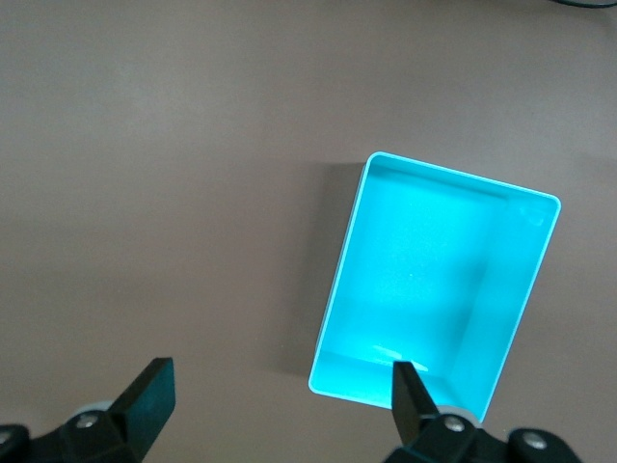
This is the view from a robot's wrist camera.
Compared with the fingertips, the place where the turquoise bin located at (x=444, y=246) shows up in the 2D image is higher.
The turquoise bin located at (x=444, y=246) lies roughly 0.449 m from the fingertips.
